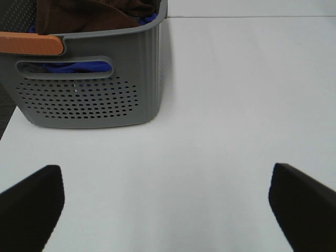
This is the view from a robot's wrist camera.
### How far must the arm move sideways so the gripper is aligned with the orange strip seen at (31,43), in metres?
Left: 0.147 m

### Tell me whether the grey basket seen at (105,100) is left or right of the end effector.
Left

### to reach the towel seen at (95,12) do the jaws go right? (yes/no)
No

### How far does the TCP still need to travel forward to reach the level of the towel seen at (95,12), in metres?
About 0.395 m

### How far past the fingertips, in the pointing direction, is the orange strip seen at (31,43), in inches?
About 7.8 in

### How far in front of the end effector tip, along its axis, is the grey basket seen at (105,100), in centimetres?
About 26.7 cm

